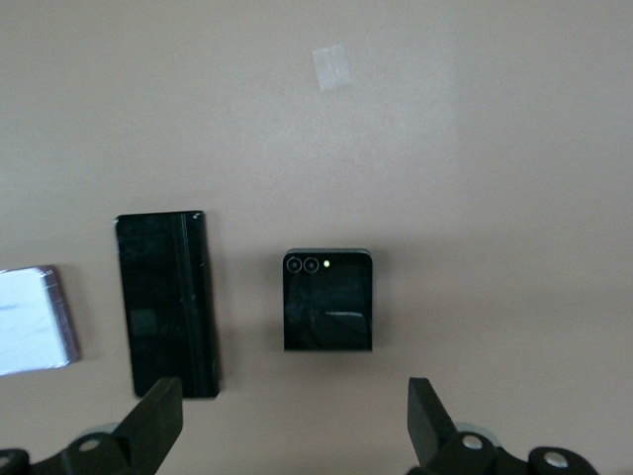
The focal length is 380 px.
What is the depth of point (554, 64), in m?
0.284
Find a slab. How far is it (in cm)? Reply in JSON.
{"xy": [167, 303], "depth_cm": 31.1}
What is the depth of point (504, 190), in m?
0.299
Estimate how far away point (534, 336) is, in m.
0.316
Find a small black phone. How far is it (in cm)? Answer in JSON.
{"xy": [327, 303], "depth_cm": 30.1}
